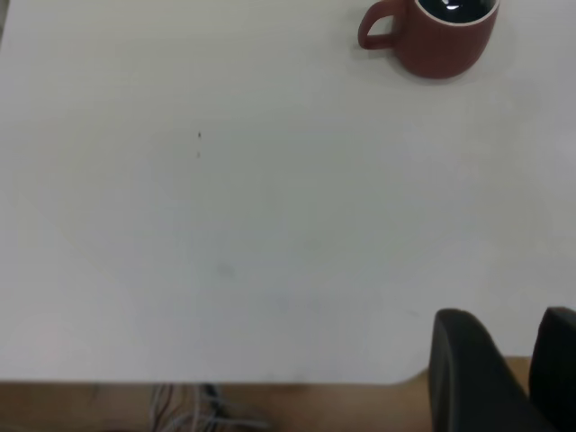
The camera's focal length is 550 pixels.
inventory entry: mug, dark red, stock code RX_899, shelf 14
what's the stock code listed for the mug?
the stock code for the mug is RX_899.

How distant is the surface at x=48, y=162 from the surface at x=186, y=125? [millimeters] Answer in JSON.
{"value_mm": 137}

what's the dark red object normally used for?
drinking hot drinks

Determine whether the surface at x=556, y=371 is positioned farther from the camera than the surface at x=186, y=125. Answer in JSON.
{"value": false}

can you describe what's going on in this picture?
a mostly bare white tabletop is seen from above, with a dark red mug near the top right edge of the view. black gripper fingers poke in at the bottom right. past the table's near edge there's a brownish floor with some blurry pale cords on it.

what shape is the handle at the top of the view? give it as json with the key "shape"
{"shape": "curved loop"}

